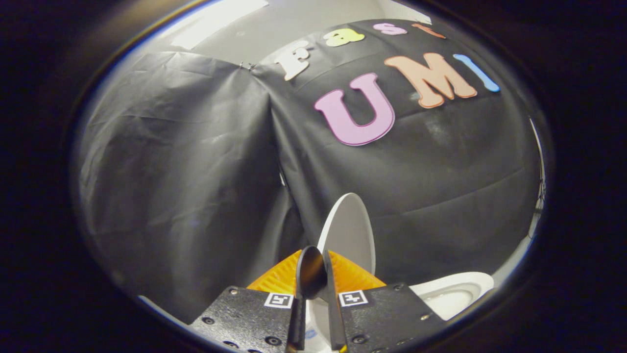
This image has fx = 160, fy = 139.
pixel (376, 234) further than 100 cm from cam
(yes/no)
no
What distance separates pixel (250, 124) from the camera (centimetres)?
Roughly 57.0 cm from the viewpoint.
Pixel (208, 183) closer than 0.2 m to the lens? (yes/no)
no
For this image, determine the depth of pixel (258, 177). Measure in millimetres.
It's about 481 mm away.
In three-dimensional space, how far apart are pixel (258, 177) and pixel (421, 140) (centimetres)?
They're about 56.4 cm apart.
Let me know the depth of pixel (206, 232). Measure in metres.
That's 0.285 m.
